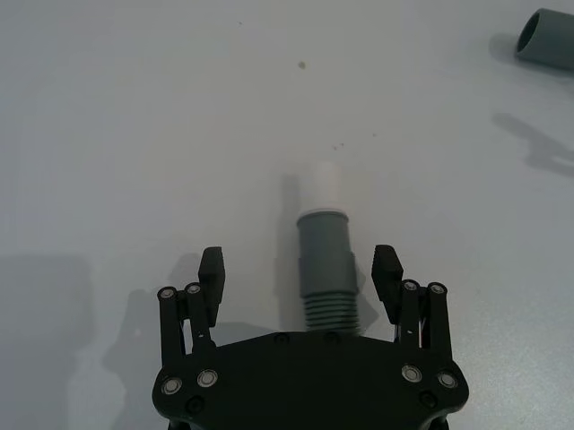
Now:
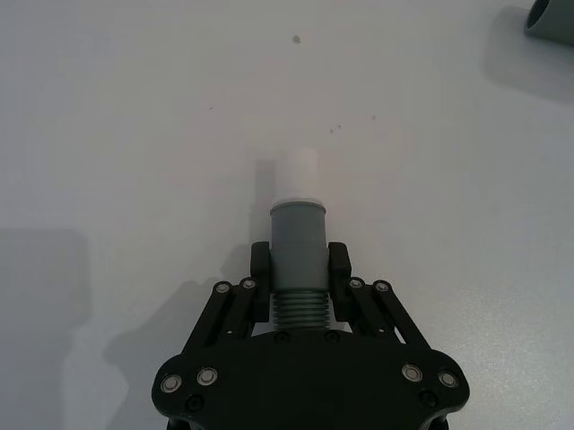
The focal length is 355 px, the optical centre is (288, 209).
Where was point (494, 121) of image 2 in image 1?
[488, 142]
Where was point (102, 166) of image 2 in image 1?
[128, 185]
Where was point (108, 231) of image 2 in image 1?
[132, 244]
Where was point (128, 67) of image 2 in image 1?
[152, 97]
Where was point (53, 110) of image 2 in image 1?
[85, 136]
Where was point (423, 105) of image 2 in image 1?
[422, 128]
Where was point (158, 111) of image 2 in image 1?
[178, 136]
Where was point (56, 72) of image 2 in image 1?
[89, 102]
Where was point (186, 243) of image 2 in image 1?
hidden
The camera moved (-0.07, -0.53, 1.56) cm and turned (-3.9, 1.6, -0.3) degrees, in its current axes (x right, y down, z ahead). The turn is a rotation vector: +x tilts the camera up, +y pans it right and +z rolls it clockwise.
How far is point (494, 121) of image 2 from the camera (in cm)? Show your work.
Same point in image 1: (488, 142)
Lens distortion: small
With the camera's turn undone = (488, 142) rotated by (3.9, -1.6, 0.3) degrees = (478, 119)
Shift in x = 478 − 494 = -16 px
Pixels from centre = 478 − 288 = 190 px
Depth = (focal length × move right − pixels from centre × move ahead) / shift = (355 × (-0.07) − 190 × 1.56) / (-16) = (-24.85 − 296.4) / (-16) = -321.25 / (-16) = 20.1 cm
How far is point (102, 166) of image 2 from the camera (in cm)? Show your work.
Same point in image 1: (128, 185)
Lens distortion: small
With the camera's turn undone = (128, 185) rotated by (3.9, -1.6, 0.3) degrees = (115, 159)
Shift in x = 115 − 102 = 13 px
Pixels from centre = 115 − 288 = -173 px
Depth = (focal length × move right − pixels from centre × move ahead) / shift = (355 × (-0.07) − (-173) × 1.56) / 13 = (-24.85 − (-269.88)) / 13 = 245.03 / 13 = 18.8 cm
